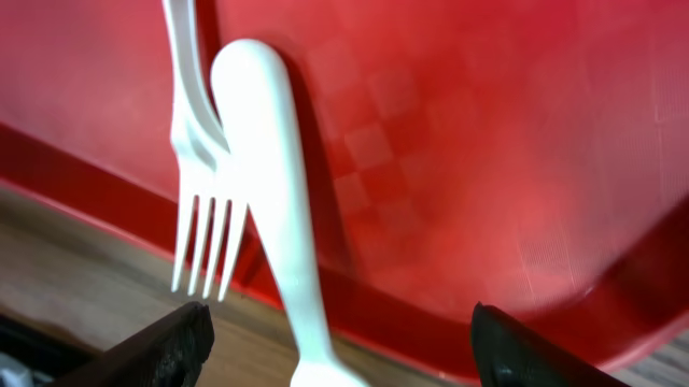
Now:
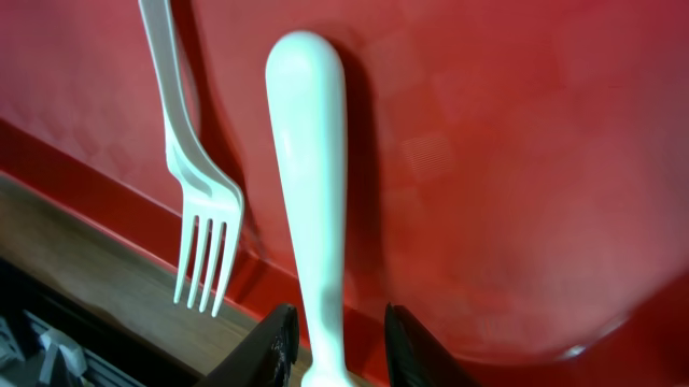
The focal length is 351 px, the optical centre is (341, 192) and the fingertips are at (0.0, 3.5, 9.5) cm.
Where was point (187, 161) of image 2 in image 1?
[200, 130]
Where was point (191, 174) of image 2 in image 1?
[200, 146]
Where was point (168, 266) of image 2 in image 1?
[163, 254]
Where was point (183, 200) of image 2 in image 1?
[183, 179]
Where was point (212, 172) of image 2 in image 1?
[221, 140]
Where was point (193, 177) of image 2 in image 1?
[201, 150]
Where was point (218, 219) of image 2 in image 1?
[221, 197]
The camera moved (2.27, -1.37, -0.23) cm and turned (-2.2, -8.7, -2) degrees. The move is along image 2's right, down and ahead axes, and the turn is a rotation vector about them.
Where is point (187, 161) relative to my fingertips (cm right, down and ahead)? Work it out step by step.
In image 1: (200, 130)
Lens distortion: small
Corrected for the turn = (200, 130) rotated by (2.2, 8.7, 2) degrees = (260, 115)
Parallax in x = 260 - 187 = 73 px
Pixels from centre = 260 - 341 = -81 px
Depth = (focal length * move right - pixels from centre * move ahead) / parallax = (351 * 2.27 - (-81) * (-0.23)) / 73 = (796.77 - 18.63) / 73 = 778.14 / 73 = 10.7 cm
Right of the camera = (x - centre x) * depth / focal length = (187 - 341) * 10.7 / 351 = -4.7 cm
Down from the camera = (y - centre y) * depth / focal length = (161 - 192) * 10.7 / 351 = -0.9 cm
From the fingertips = (right, down, depth) - fingertips = (-4.7, -0.9, 10.7) - (0.0, 3.5, 9.5) = (-4.7, -4.4, 1.2) cm
Between the fingers? no
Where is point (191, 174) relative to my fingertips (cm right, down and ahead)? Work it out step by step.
In image 1: (200, 146)
Lens distortion: small
Corrected for the turn = (200, 146) rotated by (2.2, 8.7, 2) degrees = (260, 131)
Parallax in x = 260 - 191 = 69 px
Pixels from centre = 260 - 341 = -81 px
Depth = (focal length * move right - pixels from centre * move ahead) / parallax = (351 * 2.27 - (-81) * (-0.23)) / 69 = (796.77 - 18.63) / 69 = 778.14 / 69 = 11.3 cm
Right of the camera = (x - centre x) * depth / focal length = (191 - 341) * 11.3 / 351 = -4.8 cm
Down from the camera = (y - centre y) * depth / focal length = (174 - 192) * 11.3 / 351 = -0.6 cm
From the fingertips = (right, down, depth) - fingertips = (-4.8, -0.6, 11.3) - (0.0, 3.5, 9.5) = (-4.8, -4.1, 1.8) cm
Between the fingers? no
